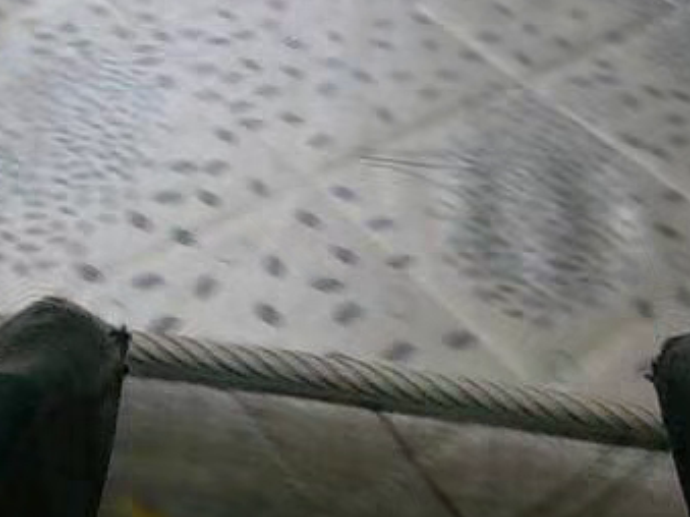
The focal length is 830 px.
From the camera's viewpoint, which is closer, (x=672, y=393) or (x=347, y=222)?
(x=672, y=393)

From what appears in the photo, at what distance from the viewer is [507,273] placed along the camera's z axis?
245 millimetres

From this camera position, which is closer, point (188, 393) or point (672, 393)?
point (672, 393)

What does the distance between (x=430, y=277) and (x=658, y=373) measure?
138 mm

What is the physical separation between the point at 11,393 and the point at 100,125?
0.217m

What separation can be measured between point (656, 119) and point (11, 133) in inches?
8.66

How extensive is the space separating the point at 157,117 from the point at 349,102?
6.5 centimetres

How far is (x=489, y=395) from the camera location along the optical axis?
21.4cm

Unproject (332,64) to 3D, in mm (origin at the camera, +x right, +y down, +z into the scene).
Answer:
(-5, -70, 307)

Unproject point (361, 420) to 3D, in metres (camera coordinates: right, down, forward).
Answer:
(0.004, 0.042, 0.212)

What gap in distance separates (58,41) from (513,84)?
6.48 inches

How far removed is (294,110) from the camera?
0.940 ft

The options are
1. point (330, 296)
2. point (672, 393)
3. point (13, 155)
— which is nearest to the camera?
point (672, 393)

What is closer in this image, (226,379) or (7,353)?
(7,353)

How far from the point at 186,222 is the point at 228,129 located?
45 millimetres

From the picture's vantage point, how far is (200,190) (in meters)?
0.256

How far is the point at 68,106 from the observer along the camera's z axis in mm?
278

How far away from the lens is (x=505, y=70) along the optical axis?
31.4 centimetres

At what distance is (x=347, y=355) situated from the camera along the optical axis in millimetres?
221

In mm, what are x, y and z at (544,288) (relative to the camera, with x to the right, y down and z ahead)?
(57, 9, 242)

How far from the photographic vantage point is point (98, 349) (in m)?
0.090

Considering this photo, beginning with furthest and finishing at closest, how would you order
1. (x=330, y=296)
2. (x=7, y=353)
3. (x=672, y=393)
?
(x=330, y=296), (x=672, y=393), (x=7, y=353)

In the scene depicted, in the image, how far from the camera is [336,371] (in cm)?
21.5
